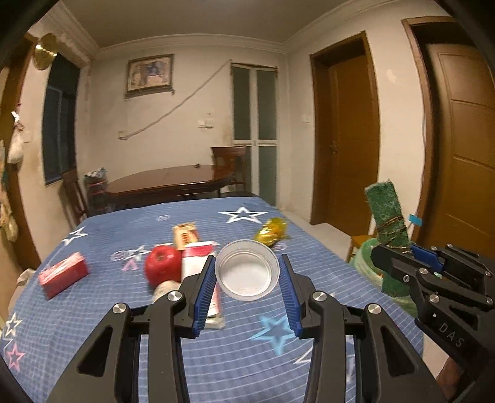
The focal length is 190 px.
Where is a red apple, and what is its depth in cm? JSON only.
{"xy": [164, 260], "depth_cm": 26.8}
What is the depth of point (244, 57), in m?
1.890
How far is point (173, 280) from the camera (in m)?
0.262
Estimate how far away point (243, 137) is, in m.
2.313
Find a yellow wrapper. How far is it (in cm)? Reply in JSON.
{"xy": [274, 230], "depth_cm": 42.1}
